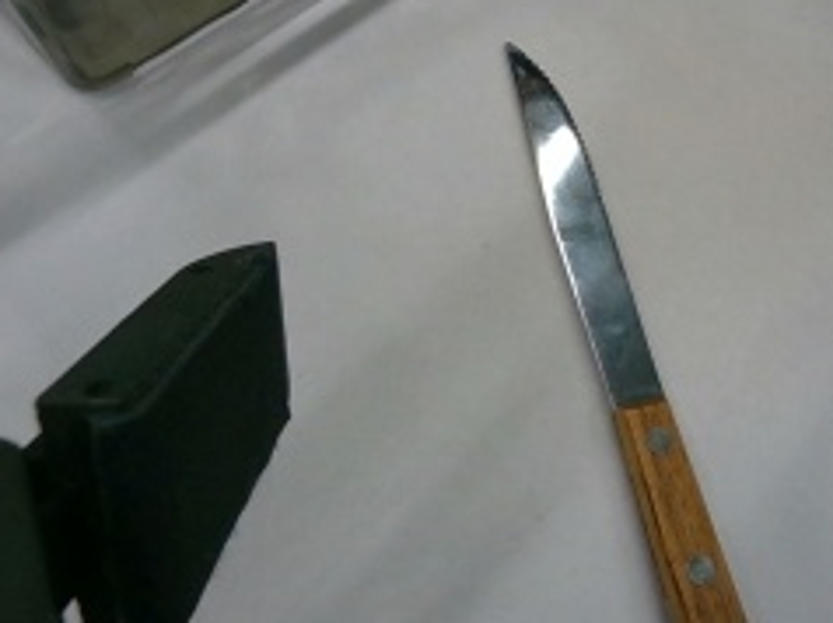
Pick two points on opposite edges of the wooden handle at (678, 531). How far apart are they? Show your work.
Actual size ≈ 1.4 cm
Edge pixels: (647, 542), (710, 521)
Apparent size = √((710 - 647)² + (542 - 521)²) = 66 px
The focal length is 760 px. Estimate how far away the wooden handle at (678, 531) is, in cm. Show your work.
Distance = focal length × actual size / apparent size = 760 × 1.4 / 66 = 16.1 cm
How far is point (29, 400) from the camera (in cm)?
16.5
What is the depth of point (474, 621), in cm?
15.8
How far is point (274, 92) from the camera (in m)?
0.206
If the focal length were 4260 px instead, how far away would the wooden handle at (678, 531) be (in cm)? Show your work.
Distance = focal length × actual size / apparent size = 4260 × 1.4 / 66 = 90.4 cm
